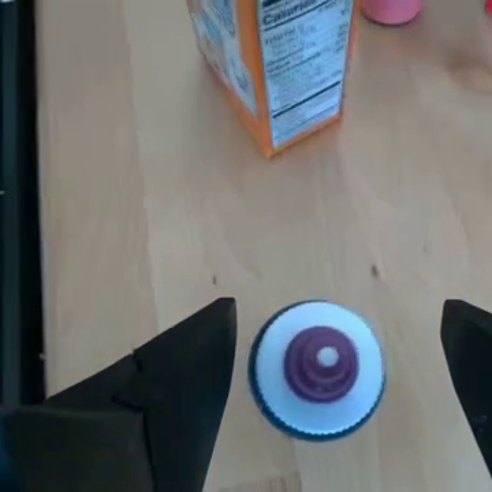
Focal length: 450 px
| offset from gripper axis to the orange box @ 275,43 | 2.0 cm left, 6.6 cm up |
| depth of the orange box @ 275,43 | 14.5 cm |
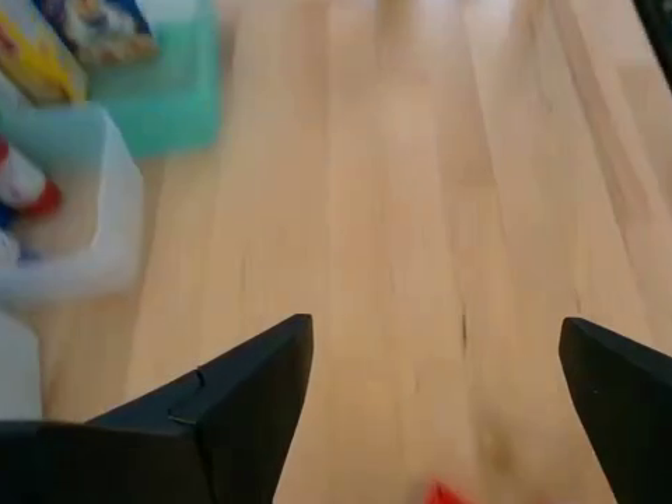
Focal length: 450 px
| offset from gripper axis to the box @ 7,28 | 29.7 cm left, 10.0 cm up |
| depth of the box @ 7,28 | 33.2 cm |
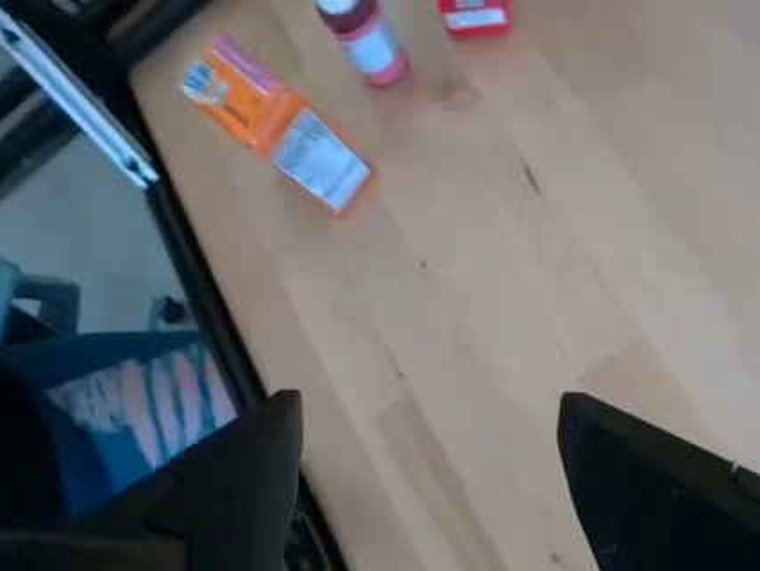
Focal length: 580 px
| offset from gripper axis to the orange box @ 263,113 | 7.3 cm left, 5.0 cm up |
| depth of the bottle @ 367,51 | 37.7 cm |
